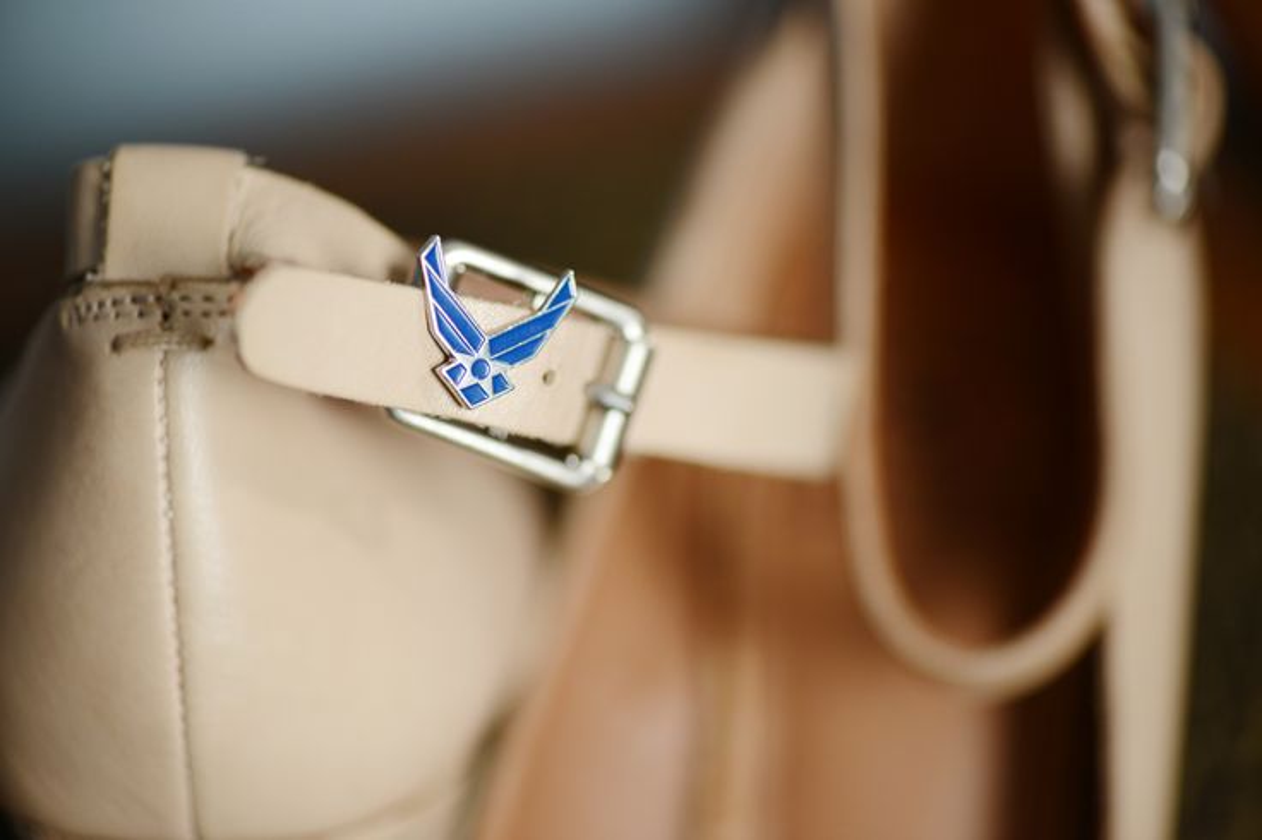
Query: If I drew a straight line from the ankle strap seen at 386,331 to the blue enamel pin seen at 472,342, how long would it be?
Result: 0.6 centimeters
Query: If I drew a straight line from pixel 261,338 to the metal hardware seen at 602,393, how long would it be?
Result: 3.0 centimeters
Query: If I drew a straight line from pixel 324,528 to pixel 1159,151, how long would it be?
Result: 9.1 centimeters
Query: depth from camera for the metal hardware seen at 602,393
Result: 14.1 centimeters
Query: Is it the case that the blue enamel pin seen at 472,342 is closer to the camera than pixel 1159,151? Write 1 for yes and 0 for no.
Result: 1
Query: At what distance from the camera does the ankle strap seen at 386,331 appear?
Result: 12.8 centimeters
